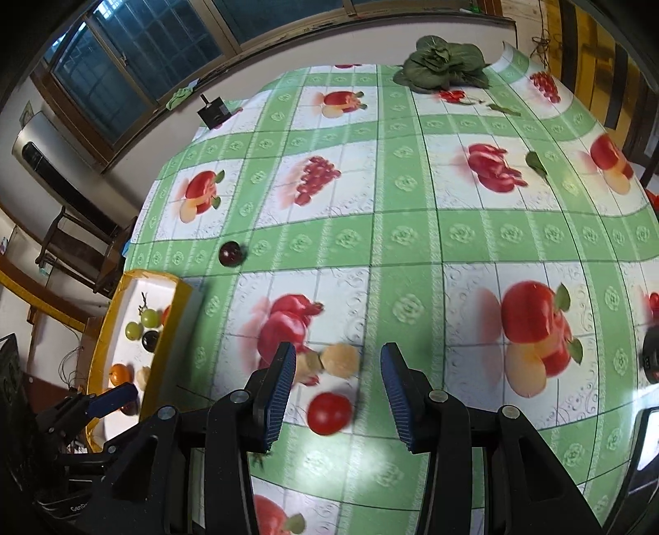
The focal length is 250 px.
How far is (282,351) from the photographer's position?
109mm

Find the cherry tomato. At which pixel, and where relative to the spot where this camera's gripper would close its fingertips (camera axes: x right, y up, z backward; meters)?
(329, 412), offset (-0.005, -0.047, -0.019)

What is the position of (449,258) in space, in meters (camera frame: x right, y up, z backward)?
(0.094, 0.021, -0.195)

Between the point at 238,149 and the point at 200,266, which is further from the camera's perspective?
the point at 238,149

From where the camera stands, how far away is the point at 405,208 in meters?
0.231

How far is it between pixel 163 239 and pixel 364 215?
1.010ft

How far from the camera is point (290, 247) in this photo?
9.95 inches

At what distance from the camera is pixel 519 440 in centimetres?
5.2

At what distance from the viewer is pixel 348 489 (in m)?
0.140

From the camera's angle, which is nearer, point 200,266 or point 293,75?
point 200,266

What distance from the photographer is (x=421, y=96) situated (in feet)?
1.068

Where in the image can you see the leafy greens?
(443, 61)

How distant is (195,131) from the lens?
1.127 meters

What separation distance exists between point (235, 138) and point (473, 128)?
0.367 meters

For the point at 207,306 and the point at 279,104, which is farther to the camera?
the point at 279,104

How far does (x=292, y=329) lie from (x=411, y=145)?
0.255 meters

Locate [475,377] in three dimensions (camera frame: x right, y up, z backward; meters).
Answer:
(0.098, -0.067, -0.151)

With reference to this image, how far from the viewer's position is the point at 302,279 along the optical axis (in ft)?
0.759

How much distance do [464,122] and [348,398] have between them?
36.4cm
